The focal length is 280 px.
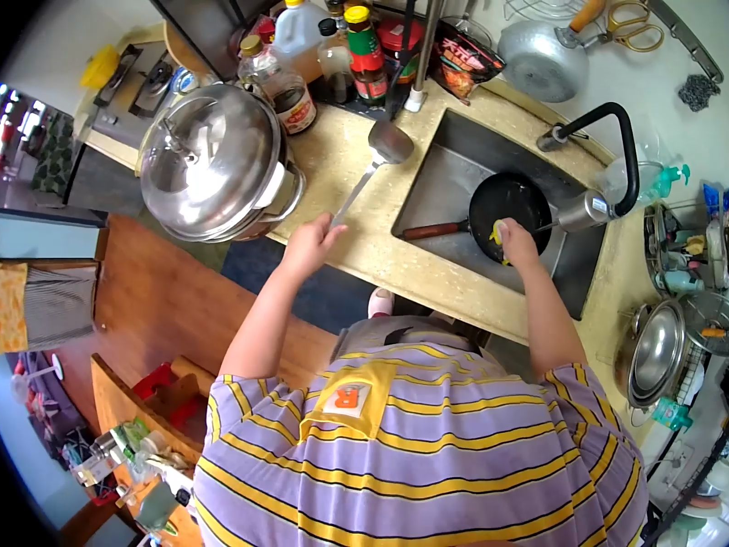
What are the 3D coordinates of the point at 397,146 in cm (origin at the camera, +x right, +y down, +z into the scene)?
(6.2, -25.2, 51.8)

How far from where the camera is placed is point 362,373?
1.004ft

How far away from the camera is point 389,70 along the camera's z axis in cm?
45.8

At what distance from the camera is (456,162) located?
80.0 centimetres

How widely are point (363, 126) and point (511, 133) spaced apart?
36.8 centimetres

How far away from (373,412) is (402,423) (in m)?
0.029

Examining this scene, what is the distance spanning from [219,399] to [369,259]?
0.409 metres

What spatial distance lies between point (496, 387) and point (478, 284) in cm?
34.9

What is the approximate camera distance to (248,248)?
59.28 inches

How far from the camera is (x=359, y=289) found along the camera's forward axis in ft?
4.521

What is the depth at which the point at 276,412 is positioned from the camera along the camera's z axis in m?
0.283

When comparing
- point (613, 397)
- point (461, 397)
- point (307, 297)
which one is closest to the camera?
point (461, 397)

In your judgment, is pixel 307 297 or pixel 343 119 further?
pixel 307 297

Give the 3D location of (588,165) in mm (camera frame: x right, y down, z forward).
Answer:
(614, -299, 554)

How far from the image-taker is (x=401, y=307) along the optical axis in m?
1.566

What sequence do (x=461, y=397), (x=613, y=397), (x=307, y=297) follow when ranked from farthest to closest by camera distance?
(x=307, y=297), (x=613, y=397), (x=461, y=397)

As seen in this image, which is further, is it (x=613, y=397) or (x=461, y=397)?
(x=613, y=397)

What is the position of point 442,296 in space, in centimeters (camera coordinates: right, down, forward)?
(17.0, 5.0, 59.8)

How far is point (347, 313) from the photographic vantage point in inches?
55.56

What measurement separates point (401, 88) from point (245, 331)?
1.941ft

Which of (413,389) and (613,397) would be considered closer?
(413,389)

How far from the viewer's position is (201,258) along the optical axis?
142.3cm

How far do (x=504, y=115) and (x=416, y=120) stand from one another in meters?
0.234
